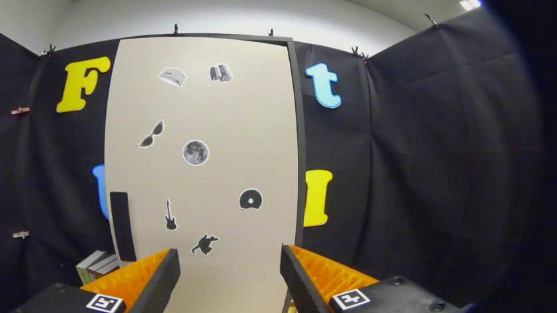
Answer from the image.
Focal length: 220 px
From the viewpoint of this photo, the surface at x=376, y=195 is 39.4 in away.
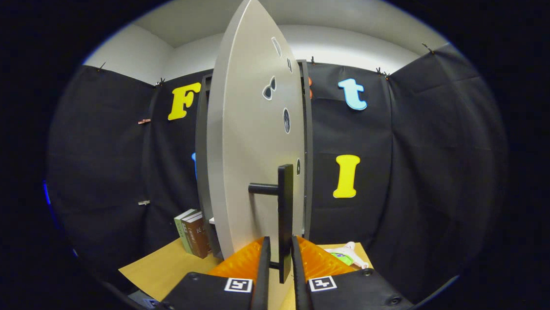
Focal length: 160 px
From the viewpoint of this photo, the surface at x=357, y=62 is 33.0 in away.
